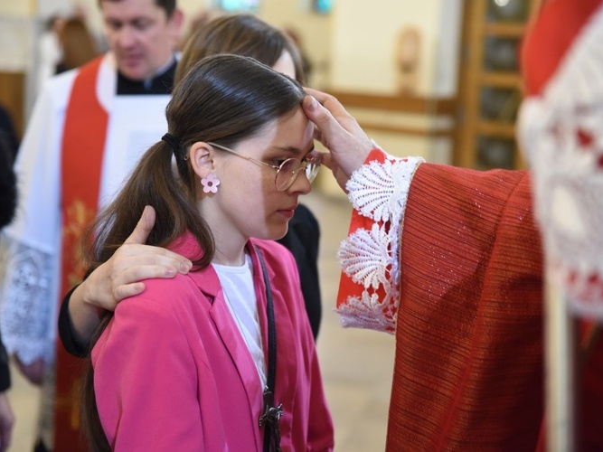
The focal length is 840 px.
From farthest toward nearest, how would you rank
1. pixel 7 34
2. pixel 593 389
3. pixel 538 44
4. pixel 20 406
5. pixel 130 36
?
pixel 7 34
pixel 20 406
pixel 130 36
pixel 593 389
pixel 538 44

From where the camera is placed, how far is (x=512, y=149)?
937 cm

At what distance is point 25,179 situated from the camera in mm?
2626

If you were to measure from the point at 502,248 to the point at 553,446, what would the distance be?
23.6 inches

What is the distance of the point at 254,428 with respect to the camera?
4.79 ft

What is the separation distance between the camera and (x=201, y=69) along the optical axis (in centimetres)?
155

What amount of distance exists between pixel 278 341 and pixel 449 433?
378 millimetres

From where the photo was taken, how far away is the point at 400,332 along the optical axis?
4.95 feet

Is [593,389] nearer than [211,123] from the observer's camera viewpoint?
Yes

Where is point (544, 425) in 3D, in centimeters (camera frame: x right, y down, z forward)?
(34, 28, 118)

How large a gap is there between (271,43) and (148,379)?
37.9 inches

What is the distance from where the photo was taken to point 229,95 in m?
1.52

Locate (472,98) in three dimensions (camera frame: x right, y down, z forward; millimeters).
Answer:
(1929, -1444, 9453)

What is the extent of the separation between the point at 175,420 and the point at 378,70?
8550mm

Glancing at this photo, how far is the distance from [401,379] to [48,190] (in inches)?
60.5

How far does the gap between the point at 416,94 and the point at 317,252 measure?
7384mm

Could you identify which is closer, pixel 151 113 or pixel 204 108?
pixel 204 108

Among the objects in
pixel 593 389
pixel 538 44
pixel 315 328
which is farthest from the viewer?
pixel 315 328

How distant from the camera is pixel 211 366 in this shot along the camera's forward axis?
1.41 metres

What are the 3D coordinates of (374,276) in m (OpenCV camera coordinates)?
(0.13, 0.09, 1.54)

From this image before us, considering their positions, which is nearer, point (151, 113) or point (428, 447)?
point (428, 447)

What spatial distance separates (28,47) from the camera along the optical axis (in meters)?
8.97

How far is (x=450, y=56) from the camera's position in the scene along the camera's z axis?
368 inches
